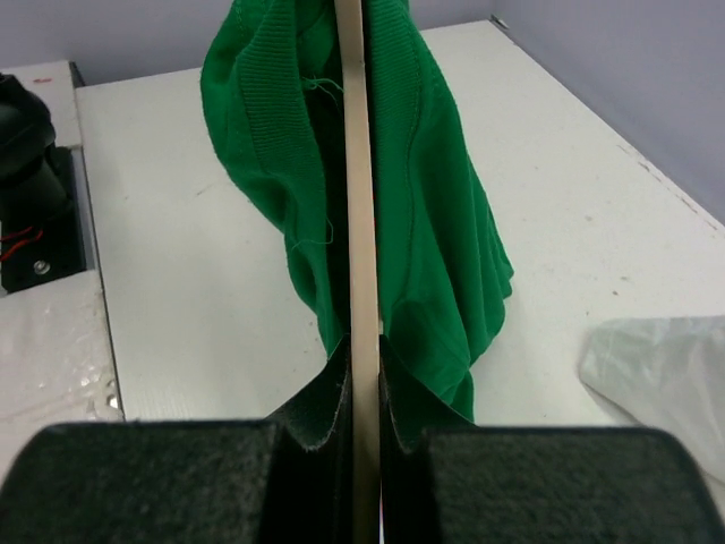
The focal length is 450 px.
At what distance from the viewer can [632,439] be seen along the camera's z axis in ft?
0.11

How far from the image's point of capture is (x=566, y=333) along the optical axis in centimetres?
44.9

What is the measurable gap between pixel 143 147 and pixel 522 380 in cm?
52.1

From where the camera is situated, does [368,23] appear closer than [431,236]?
Yes

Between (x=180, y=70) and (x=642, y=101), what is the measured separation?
0.69 metres

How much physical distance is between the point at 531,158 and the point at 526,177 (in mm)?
42

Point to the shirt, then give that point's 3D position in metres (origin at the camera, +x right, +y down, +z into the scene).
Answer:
[436, 217], at (0.026, -0.024, 0.176)

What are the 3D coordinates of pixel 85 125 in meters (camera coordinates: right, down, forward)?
(-0.373, -0.201, 0.574)

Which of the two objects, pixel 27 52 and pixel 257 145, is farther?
pixel 27 52

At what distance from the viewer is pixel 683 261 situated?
20.35 inches

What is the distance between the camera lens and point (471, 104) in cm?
66.4

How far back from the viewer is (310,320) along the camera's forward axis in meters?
0.43

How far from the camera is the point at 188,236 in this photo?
1.580 feet

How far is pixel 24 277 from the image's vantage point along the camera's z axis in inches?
16.75

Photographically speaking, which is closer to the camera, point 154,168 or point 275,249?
point 275,249

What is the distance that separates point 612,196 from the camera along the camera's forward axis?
1.873ft

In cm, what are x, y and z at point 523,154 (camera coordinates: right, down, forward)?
(20.8, -17.0, 60.7)

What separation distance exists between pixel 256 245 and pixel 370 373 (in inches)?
15.76
